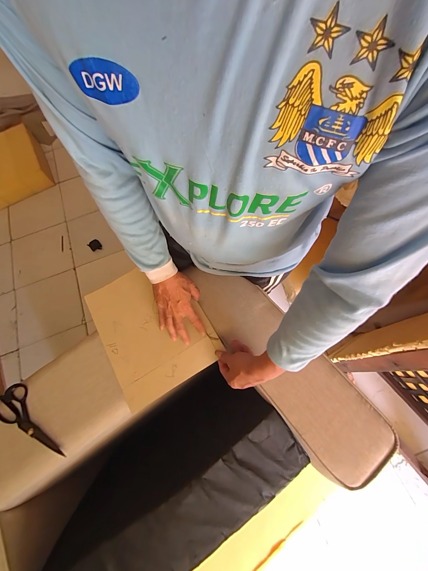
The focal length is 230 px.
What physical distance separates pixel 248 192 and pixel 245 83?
0.286ft

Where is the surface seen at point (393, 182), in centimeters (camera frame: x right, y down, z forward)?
(13.3, -7.6, 17.2)

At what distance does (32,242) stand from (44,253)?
14.6cm

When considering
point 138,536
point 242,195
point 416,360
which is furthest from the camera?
point 416,360

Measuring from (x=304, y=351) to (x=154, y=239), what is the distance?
0.332 m

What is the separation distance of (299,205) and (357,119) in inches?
3.97

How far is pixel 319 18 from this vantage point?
0.117 meters

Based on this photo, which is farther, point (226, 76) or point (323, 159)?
point (323, 159)

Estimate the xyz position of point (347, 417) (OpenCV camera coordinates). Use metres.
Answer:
(0.282, 0.278, 0.492)

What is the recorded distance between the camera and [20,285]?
4.699ft

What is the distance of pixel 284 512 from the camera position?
91.2 centimetres

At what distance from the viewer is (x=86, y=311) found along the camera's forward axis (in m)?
1.370

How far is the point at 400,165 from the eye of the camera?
6.38 inches

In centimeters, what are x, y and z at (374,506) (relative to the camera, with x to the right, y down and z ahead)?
(69.1, 94.9, 100.1)

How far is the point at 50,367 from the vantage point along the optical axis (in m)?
0.576

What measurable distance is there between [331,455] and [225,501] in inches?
9.27

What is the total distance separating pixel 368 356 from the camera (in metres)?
0.789

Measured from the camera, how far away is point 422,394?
0.992 meters

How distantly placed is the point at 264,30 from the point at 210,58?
0.035m

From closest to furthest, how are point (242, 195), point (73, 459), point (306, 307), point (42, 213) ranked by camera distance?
point (242, 195)
point (306, 307)
point (73, 459)
point (42, 213)

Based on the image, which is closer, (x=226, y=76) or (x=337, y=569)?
(x=226, y=76)

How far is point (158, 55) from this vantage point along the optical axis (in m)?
0.155

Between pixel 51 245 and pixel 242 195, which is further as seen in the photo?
pixel 51 245
